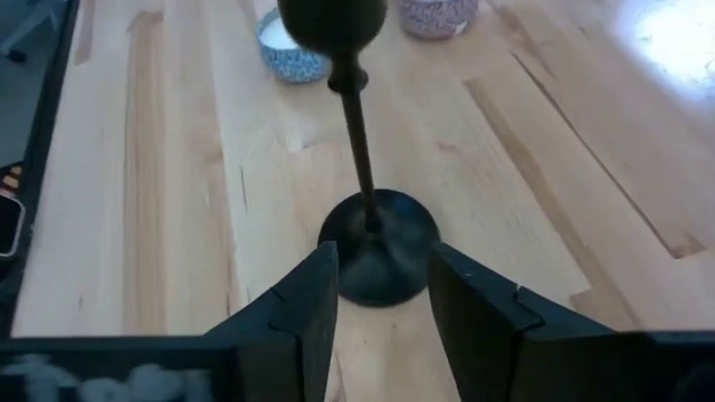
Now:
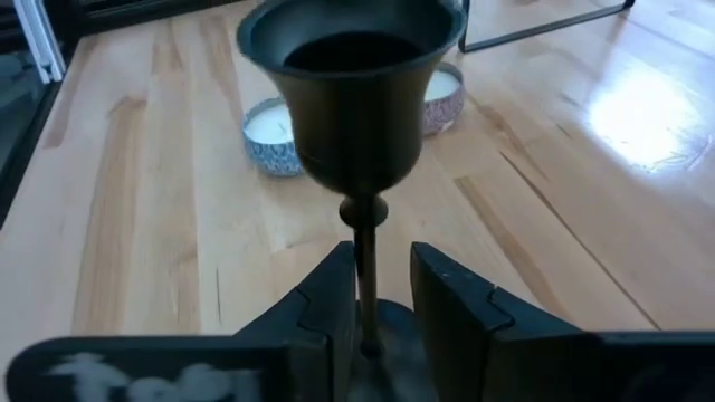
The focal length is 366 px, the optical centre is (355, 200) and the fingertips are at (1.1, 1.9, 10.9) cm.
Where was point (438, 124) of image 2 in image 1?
[450, 26]
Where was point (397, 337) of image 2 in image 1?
[395, 217]
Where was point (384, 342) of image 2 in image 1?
[384, 218]
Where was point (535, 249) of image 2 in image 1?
[536, 147]
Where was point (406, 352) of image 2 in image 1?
[401, 230]
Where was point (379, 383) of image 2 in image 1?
[380, 250]
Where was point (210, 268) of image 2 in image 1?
[235, 166]
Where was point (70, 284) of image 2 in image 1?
[117, 189]
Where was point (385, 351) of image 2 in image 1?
[385, 225]
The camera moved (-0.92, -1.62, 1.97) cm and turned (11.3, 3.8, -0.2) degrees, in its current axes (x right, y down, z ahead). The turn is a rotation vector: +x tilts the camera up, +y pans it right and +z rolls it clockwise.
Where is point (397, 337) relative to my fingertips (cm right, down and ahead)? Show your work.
Match in image 1: (395, 217)
Lens distortion: small
With the camera's turn undone = (395, 217) rotated by (-11.3, -3.8, 0.2) degrees = (371, 291)
Disparity in y = 291 - 337 = -46 px
Pixels from centre = 291 - 200 = 91 px
Depth = (focal length · move down - pixels from centre · move ahead) / disparity = (366 · (-1.62) - 91 · 1.97) / (-46) = (-592.92 - 179.27) / (-46) = -772.19 / (-46) = 16.8 cm
Right of the camera = (x - centre x) · depth / focal length = (397 - 355) · 16.8 / 366 = 1.9 cm
Down from the camera = (y - centre y) · depth / focal length = (337 - 200) · 16.8 / 366 = 6.3 cm
From the fingertips = (right, down, depth) - fingertips = (1.9, 6.3, 16.8) - (1.1, 1.9, 10.9) = (0.8, 4.4, 5.9) cm
If I closed now, would that point be between the fingertips? no
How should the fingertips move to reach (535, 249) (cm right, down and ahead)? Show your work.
Match in image 1: (536, 147)
Lens distortion: small
With the camera's turn undone = (536, 147) rotated by (-11.3, -3.8, 0.2) degrees = (505, 221)
Disparity in x = 505 - 535 = -30 px
Pixels from centre = 505 - 355 = 150 px
Depth = (focal length · move right - pixels from centre · move ahead) / disparity = (366 · (-0.92) - 150 · 1.97) / (-30) = (-336.72 - 295.5) / (-30) = -632.22 / (-30) = 21.1 cm
Right of the camera = (x - centre x) · depth / focal length = (535 - 355) · 21.1 / 366 = 10.4 cm
Down from the camera = (y - centre y) · depth / focal length = (249 - 200) · 21.1 / 366 = 2.8 cm
From the fingertips = (right, down, depth) - fingertips = (10.4, 2.8, 21.1) - (1.1, 1.9, 10.9) = (9.3, 0.9, 10.2) cm
If I closed now, would that point be between the fingertips? no
